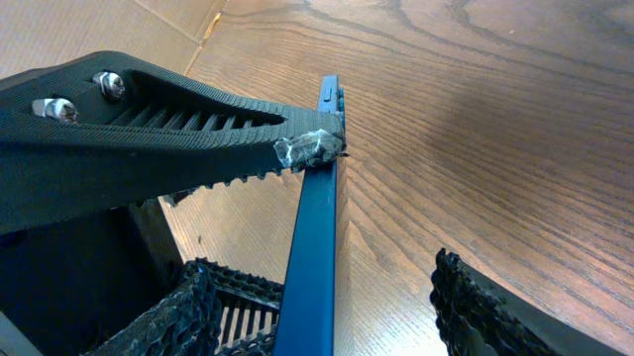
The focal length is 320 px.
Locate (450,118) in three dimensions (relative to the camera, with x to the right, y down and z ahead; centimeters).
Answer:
(11.8, -5.0, 27.8)

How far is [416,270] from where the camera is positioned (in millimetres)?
254

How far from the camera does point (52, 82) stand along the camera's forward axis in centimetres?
7.4

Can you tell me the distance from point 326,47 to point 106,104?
1.262 ft

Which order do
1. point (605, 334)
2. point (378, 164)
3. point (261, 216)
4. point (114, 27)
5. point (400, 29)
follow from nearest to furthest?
1. point (605, 334)
2. point (378, 164)
3. point (400, 29)
4. point (261, 216)
5. point (114, 27)

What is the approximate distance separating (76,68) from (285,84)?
1.302 ft

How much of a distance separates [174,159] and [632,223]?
0.794 feet

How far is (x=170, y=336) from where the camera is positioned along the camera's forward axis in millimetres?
73

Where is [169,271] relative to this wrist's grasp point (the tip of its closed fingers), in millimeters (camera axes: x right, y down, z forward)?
(-64, 8, 48)

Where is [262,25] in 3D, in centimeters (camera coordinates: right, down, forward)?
(-9.4, -27.5, 58.1)

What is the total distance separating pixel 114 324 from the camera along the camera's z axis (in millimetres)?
109

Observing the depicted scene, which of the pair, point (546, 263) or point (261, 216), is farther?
point (261, 216)

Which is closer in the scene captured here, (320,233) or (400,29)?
(320,233)

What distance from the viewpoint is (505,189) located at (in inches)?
9.08

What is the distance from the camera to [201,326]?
0.090 meters

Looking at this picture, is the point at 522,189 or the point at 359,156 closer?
the point at 522,189

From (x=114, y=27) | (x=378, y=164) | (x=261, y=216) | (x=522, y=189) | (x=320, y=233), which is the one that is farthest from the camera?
(x=114, y=27)

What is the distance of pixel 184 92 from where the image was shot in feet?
0.289

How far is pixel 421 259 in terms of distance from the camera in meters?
0.254

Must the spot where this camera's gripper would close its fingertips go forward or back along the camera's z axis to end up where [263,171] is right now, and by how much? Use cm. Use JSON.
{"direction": "back", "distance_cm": 2.2}

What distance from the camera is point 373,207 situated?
0.299 m

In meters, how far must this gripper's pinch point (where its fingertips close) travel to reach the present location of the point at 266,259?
0.288

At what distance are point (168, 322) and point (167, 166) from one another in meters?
0.036

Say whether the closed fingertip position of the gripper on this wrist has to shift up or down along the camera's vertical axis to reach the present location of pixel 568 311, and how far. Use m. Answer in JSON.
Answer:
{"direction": "down", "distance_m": 0.045}

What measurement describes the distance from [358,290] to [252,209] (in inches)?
7.55

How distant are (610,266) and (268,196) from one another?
0.319 metres

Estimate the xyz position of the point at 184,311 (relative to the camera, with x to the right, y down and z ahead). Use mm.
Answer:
(-32, 34, 80)
